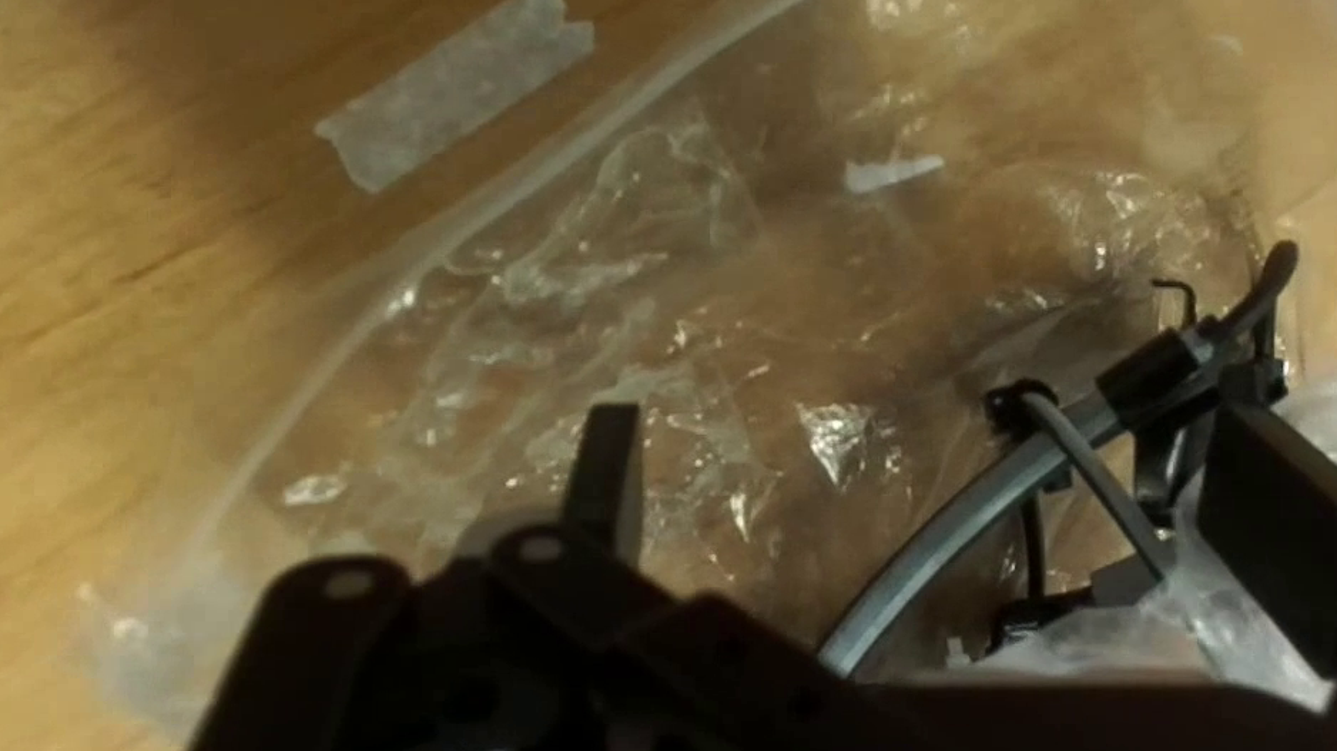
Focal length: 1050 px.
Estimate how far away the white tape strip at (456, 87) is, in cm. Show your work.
Real size ~ 4.0 cm
Opposite edges: (343, 161), (564, 17)
Apparent size = sqrt((564 - 343)**2 + (161 - 17)**2) = 264 px
Depth = focal length * real size / apparent size = 1050 * 4.0 / 264 = 15.9 cm
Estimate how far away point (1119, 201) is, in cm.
20.6
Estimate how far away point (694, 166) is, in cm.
17.7
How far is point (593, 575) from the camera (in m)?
0.109
